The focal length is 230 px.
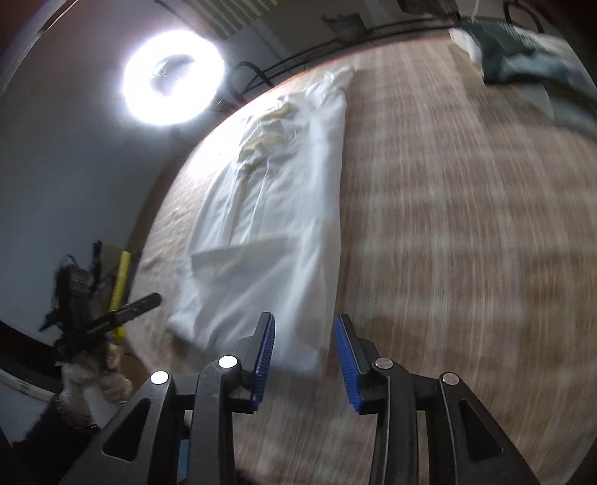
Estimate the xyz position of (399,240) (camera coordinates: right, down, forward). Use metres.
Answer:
(0.064, -0.011, 0.138)

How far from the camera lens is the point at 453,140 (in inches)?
5.39

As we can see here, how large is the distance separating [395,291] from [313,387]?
7.8 centimetres

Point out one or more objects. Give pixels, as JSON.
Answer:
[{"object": "ring lamp", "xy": [173, 75]}]

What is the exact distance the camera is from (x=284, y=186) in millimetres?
207

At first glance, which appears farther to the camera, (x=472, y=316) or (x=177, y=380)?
(x=472, y=316)

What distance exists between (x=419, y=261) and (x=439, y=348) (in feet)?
0.174

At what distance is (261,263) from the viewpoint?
0.566ft

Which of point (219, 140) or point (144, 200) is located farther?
point (144, 200)

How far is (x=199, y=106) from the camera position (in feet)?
1.607

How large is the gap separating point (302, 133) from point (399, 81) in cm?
14.5

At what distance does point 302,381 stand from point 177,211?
0.398m

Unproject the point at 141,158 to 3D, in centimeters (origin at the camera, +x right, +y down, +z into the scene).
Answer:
(-172.5, -108.0, 189.6)

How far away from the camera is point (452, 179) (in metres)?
0.129

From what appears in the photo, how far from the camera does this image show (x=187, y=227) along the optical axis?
331mm

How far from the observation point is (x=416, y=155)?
0.502 feet

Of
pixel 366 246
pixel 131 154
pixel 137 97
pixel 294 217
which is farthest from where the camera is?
pixel 131 154

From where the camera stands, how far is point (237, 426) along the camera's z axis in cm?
14.4
